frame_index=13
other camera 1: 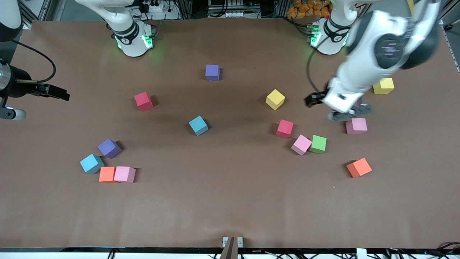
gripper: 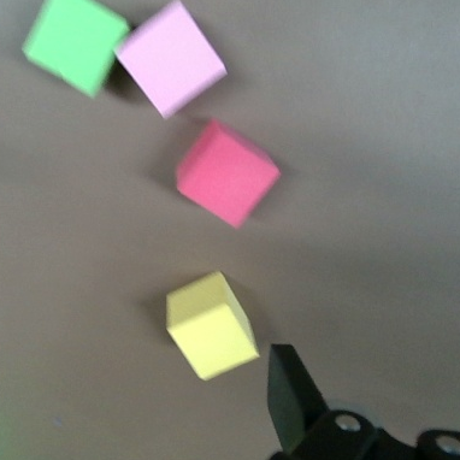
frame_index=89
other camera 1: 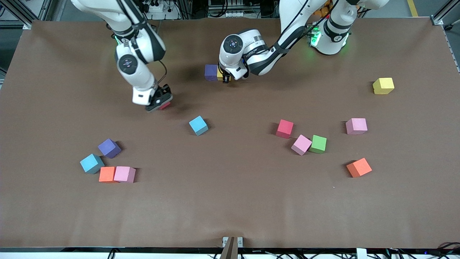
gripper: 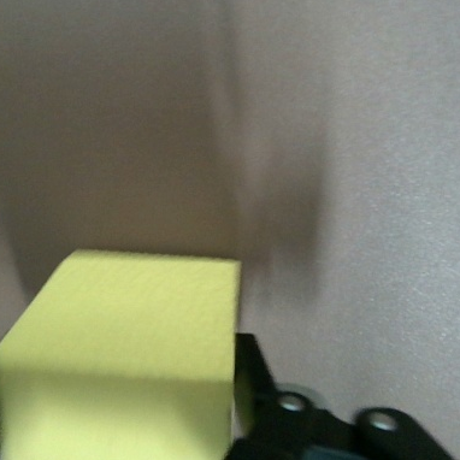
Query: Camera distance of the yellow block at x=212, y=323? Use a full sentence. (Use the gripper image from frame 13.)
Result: The distance from the camera to the yellow block at x=212, y=323 is 41.7 cm.
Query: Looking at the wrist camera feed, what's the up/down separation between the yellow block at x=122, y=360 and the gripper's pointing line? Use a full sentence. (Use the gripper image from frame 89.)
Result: In tool coordinates, the vertical delta from the gripper's pointing axis to the yellow block at x=122, y=360 is 2.3 cm up.
